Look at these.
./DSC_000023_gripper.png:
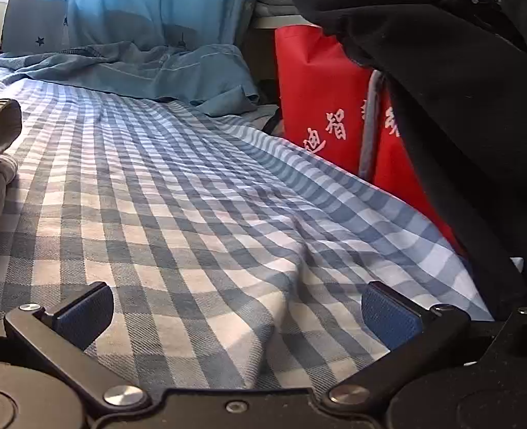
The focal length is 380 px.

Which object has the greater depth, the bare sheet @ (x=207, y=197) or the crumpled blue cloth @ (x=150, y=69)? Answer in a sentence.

In terms of distance to the camera, between the bare sheet @ (x=207, y=197) and the crumpled blue cloth @ (x=150, y=69) the larger belongs to the crumpled blue cloth.

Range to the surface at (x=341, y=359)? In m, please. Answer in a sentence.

The distance between the lens and the surface at (x=341, y=359) is 0.186m.

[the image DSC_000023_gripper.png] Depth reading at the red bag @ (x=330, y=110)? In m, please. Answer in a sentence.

The camera sees the red bag @ (x=330, y=110) at a depth of 0.549m.

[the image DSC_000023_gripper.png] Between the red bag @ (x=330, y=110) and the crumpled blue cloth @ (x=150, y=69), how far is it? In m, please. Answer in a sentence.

Taking depth into account, the crumpled blue cloth @ (x=150, y=69) and the red bag @ (x=330, y=110) are 0.870m apart.

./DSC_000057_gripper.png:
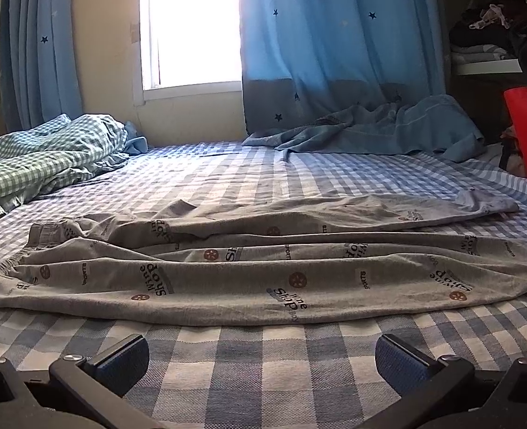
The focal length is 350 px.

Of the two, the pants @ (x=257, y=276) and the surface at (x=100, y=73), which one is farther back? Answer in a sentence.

As for the pants @ (x=257, y=276) and the surface at (x=100, y=73), the farther away is the surface at (x=100, y=73).

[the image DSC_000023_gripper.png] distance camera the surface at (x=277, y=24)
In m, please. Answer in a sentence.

Along the camera's viewing axis, the surface at (x=277, y=24) is 1.233m out.

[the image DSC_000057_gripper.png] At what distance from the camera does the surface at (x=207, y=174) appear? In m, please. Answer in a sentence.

The z-distance from the camera to the surface at (x=207, y=174) is 0.866m.

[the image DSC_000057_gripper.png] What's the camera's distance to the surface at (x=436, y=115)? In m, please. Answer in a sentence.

The picture puts the surface at (x=436, y=115) at a depth of 1.179m.

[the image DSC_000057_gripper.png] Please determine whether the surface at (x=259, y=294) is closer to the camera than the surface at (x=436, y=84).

Yes.

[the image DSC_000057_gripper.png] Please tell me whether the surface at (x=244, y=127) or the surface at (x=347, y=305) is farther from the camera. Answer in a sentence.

Comparing the surface at (x=347, y=305) and the surface at (x=244, y=127), the more distant object is the surface at (x=244, y=127).

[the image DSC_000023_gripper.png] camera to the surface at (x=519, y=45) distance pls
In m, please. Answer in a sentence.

Seen from the camera, the surface at (x=519, y=45) lies at a depth of 0.377m.

